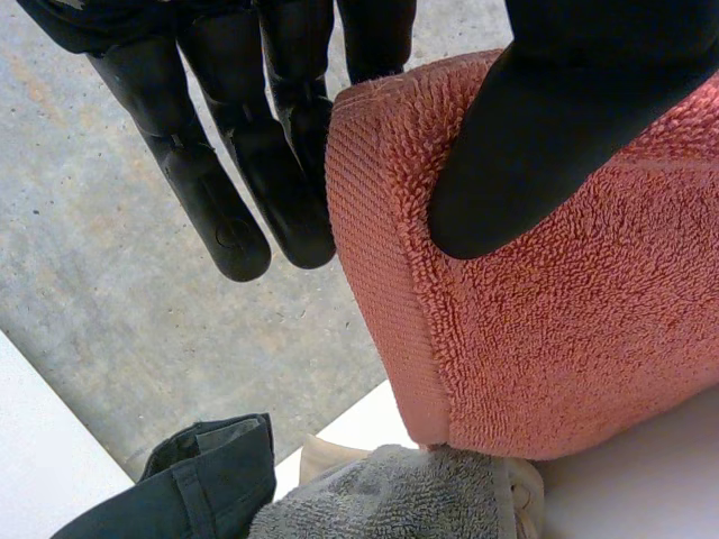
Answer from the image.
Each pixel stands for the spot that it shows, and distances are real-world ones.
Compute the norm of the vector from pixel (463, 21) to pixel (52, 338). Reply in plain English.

Straight-line distance, pixel (463, 21) to pixel (52, 338): 72.6 cm.

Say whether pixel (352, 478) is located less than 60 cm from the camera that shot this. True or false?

True

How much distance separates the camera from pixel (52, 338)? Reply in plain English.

From the lens, pixel (52, 338) is about 57.5 cm away.

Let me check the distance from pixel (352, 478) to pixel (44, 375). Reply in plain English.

Pixel (352, 478) and pixel (44, 375) are 52.0 cm apart.

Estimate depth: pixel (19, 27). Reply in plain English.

From where the picture was taken, pixel (19, 27) is about 55.5 cm away.

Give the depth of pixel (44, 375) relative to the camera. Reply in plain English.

The range from the camera to pixel (44, 375) is 57.5 cm.

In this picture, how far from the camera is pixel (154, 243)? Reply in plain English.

By my estimate, pixel (154, 243) is 59.1 cm from the camera.

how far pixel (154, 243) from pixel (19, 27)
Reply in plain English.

The distance from pixel (154, 243) to pixel (19, 27) is 31.4 cm.

